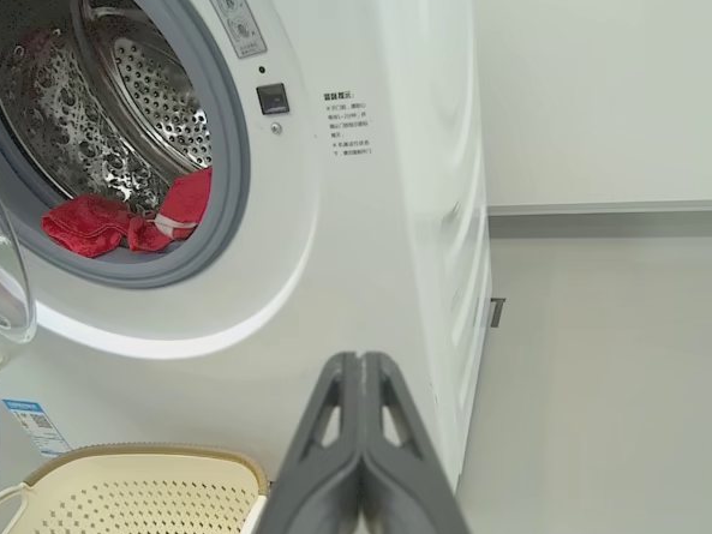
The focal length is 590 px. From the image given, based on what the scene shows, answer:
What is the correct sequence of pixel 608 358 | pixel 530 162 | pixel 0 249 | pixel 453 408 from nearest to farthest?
pixel 0 249 < pixel 453 408 < pixel 608 358 < pixel 530 162

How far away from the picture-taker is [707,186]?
93.0 cm

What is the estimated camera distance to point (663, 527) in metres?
0.548

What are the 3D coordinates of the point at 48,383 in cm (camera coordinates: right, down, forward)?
(-35.7, 13.2, 65.3)

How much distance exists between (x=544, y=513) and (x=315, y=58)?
485mm

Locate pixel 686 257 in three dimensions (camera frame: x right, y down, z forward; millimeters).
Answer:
(528, -15, 967)

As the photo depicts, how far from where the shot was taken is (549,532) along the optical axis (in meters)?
0.565

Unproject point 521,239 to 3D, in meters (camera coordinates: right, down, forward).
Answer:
(0.303, -0.050, 1.117)

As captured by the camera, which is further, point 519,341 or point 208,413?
point 519,341

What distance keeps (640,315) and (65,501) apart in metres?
0.791

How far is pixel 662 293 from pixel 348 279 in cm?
61.6

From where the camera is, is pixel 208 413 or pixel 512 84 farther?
pixel 512 84

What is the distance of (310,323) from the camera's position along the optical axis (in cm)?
51.6

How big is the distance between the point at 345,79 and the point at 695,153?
0.718 metres

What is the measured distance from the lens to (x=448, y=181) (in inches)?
22.38

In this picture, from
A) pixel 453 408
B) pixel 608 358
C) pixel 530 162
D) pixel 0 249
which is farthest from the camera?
pixel 530 162

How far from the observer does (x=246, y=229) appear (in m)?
0.505

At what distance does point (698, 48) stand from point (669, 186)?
196 mm

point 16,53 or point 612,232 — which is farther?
point 612,232

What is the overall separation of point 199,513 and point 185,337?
18.9cm

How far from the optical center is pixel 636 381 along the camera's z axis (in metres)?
0.739

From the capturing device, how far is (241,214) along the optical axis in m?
0.500

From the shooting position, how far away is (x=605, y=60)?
0.883 metres
